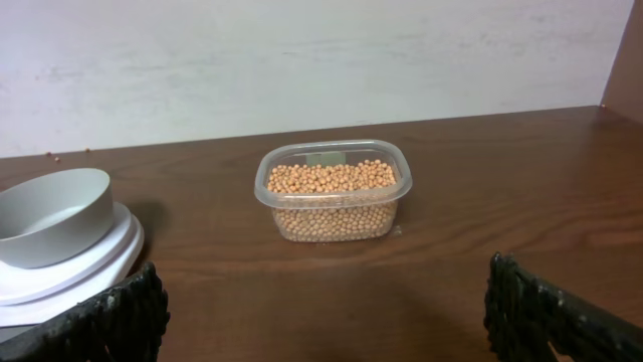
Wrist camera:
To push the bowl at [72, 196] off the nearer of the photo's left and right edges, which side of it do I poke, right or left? right
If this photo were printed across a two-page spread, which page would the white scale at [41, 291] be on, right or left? left
